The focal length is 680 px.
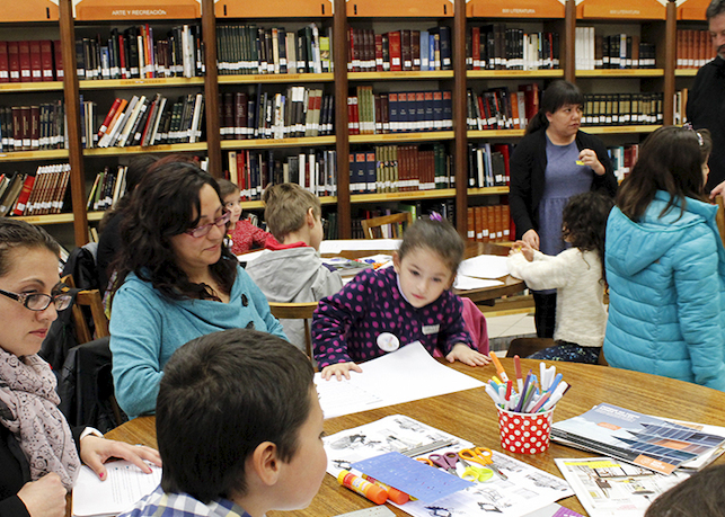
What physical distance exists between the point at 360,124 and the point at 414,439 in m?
3.68

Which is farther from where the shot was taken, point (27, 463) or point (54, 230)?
point (54, 230)

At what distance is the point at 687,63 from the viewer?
519 centimetres

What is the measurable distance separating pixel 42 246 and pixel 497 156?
406cm

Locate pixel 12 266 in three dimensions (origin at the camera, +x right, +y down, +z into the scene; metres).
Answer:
(-0.59, 0.01, 1.15)

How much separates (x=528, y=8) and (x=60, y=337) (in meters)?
3.93

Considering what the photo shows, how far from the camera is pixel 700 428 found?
1226 mm

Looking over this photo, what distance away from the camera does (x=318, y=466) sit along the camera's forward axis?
2.61ft

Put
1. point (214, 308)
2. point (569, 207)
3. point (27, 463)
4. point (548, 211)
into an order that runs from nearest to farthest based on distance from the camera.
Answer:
point (27, 463) → point (214, 308) → point (569, 207) → point (548, 211)

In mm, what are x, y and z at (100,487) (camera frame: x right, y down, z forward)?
(-426, 373, 1104)

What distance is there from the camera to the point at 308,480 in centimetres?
78

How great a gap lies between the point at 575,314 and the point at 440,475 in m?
1.81

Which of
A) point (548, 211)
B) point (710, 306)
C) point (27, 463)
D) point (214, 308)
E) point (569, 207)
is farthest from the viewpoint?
point (548, 211)

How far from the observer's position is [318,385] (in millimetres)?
1535

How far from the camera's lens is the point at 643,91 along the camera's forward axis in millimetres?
5344

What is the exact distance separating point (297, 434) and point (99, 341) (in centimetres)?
127

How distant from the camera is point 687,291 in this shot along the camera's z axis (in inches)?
77.0

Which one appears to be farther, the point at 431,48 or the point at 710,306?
the point at 431,48

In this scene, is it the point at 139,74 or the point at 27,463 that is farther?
the point at 139,74

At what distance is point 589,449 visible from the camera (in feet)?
3.83

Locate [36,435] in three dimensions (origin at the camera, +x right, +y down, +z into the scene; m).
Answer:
(-0.56, 0.30, 1.16)

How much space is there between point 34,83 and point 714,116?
3.86m

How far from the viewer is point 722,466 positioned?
0.50 meters
